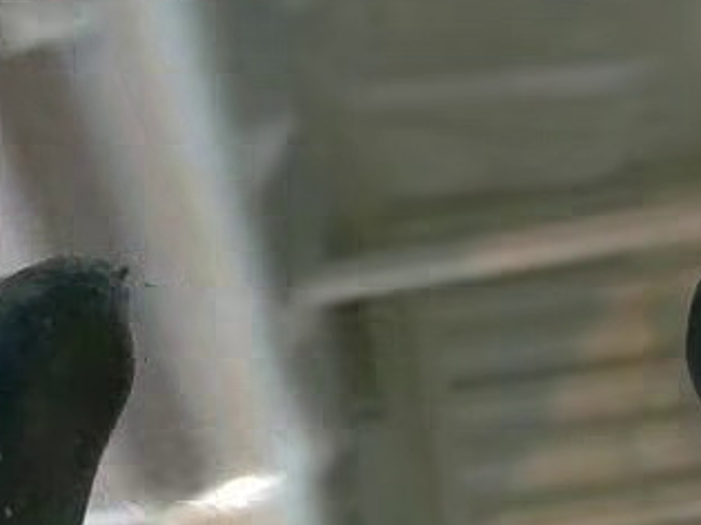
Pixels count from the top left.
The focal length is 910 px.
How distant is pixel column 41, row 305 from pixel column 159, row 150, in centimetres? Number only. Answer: 11.7
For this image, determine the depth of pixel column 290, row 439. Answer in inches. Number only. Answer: 10.6
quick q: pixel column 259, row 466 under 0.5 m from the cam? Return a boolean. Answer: True
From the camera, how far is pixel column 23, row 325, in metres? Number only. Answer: 0.078
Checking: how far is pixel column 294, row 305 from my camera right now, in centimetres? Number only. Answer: 31.1
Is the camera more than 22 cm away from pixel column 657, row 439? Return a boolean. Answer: True
